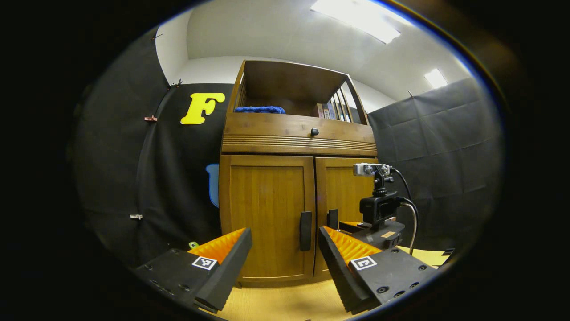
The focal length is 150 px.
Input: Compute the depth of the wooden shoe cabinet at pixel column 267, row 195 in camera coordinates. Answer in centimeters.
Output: 38.8
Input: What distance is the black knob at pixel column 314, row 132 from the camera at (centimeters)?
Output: 43.8
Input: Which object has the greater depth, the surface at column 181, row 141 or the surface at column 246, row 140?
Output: surface at column 181, row 141
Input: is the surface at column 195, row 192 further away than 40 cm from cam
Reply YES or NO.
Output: YES
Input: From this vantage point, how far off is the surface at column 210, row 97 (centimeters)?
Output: 86.5
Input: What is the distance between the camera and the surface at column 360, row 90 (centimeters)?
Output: 190.1
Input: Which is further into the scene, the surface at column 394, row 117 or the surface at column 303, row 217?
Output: surface at column 394, row 117
